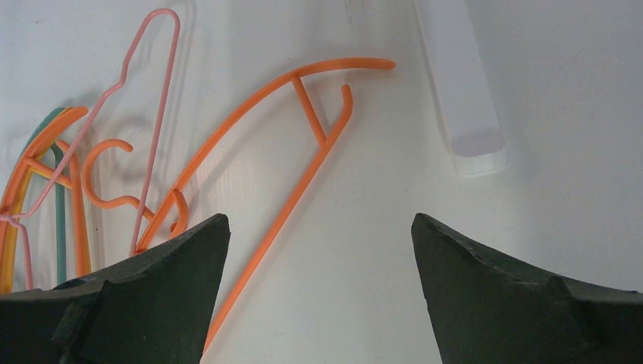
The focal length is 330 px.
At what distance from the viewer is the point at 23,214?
30.4 centimetres

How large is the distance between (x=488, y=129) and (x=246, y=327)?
22.2 centimetres

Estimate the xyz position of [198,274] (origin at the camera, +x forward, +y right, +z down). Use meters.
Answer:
(0.110, -0.043, 0.031)

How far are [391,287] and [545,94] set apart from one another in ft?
0.515

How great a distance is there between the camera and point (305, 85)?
0.827 ft

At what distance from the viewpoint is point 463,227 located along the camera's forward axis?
209 mm

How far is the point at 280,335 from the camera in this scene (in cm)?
23.8

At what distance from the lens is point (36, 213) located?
0.328m

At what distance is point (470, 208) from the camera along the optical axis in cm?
20.8

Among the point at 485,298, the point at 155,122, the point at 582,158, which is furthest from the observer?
the point at 155,122

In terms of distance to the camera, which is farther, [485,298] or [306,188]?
[306,188]

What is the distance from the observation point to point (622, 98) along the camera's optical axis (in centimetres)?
19.0

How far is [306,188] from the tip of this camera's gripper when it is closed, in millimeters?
95

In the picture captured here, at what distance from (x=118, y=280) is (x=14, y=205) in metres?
0.337

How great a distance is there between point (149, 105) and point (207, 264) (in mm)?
237

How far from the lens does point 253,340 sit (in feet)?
0.799

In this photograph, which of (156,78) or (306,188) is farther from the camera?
(156,78)

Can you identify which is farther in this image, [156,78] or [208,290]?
[156,78]

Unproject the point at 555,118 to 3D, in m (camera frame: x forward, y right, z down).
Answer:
(0.199, 0.142, -0.039)

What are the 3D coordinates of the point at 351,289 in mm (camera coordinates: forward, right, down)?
(226, 19, 74)

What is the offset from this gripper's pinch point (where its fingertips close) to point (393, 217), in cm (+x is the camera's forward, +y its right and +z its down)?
(7.3, 4.9, 0.7)

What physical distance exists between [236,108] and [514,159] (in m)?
0.203

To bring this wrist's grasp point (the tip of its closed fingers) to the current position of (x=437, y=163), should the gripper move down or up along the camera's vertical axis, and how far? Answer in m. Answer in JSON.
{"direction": "up", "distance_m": 0.029}

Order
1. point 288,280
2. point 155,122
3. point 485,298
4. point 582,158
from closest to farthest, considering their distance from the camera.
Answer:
point 485,298, point 582,158, point 288,280, point 155,122

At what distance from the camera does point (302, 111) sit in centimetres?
25.1

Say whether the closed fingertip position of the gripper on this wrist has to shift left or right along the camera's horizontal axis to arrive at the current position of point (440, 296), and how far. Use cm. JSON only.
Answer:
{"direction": "right", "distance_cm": 4.2}

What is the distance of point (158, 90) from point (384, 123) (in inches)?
8.24
